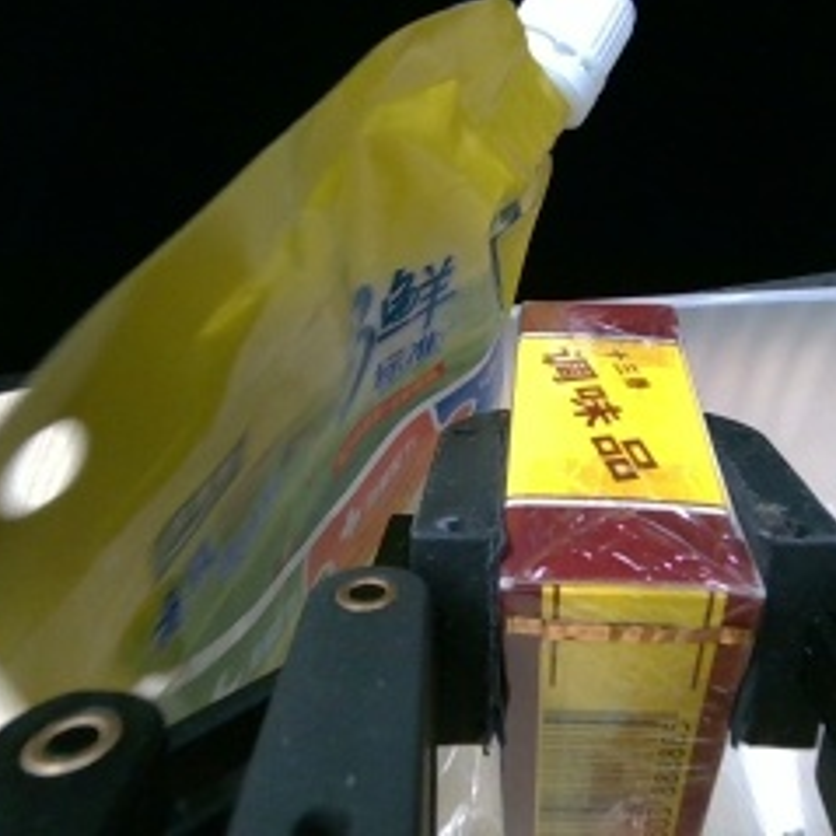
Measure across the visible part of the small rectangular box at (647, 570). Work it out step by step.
True size: about 2.4 cm
Edge pixels: (501, 570), (753, 570)
Apparent size = 753 - 501 = 252 px
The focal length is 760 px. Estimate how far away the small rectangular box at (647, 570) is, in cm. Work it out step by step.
Depth = focal length * true size / apparent size = 760 * 2.4 / 252 = 7.2 cm
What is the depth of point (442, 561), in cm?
7.4
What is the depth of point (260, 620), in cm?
11.6
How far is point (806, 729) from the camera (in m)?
0.08
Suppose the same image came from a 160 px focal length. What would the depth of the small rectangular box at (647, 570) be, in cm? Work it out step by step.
Depth = focal length * true size / apparent size = 160 * 2.4 / 252 = 1.5 cm
